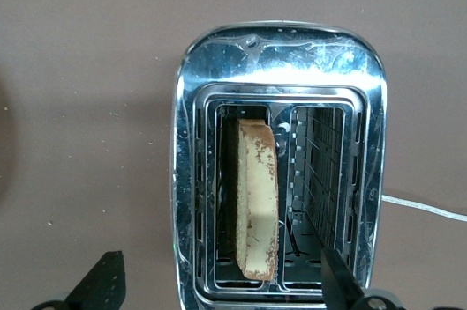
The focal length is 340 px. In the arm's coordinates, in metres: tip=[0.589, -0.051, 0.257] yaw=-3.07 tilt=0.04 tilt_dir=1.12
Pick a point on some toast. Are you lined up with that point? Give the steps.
Toast: at (256, 197)
Going straight down, the gripper lands at: (232, 191)
Error right in the picture ≈ 0.017 m
Error up in the picture ≈ 0.016 m
Picture right, in the arm's axes = (cos(yaw), sin(yaw)) = (cos(-3.07), sin(-3.07)) = (-0.997, -0.072)
Picture up, in the arm's axes = (-sin(yaw), cos(yaw)) = (0.072, -0.997)
Move = error right × picture right + error up × picture up = 0.017 × (-0.997, -0.072) + 0.016 × (0.072, -0.997) = (-0.016, -0.017) m
Goal = tip + move = (0.589, -0.051) + (-0.016, -0.017) = (0.573, -0.068) m
Length of the move = √((-0.016)² + (-0.017)²) = 0.023 m
Lined up (within 0.02 m)? 0.023 ≥ 0.02, so no
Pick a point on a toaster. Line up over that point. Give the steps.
Toaster: at (364, 96)
Going straight down, the gripper lands at: (232, 191)
Error right in the picture ≈ 0.093 m
Error up in the picture ≈ 0.072 m
Picture right, in the arm's axes = (cos(yaw), sin(yaw)) = (cos(-3.07), sin(-3.07)) = (-0.997, -0.072)
Picture up, in the arm's axes = (-sin(yaw), cos(yaw)) = (0.072, -0.997)
Move = error right × picture right + error up × picture up = 0.093 × (-0.997, -0.072) + 0.072 × (0.072, -0.997) = (-0.088, -0.078) m
Goal = tip + move = (0.589, -0.051) + (-0.088, -0.078) = (0.501, -0.129) m
Length of the move = √((-0.088)² + (-0.078)²) = 0.118 m
Lined up to begin with (within 0.02 m)? 0.118 ≥ 0.02, so no
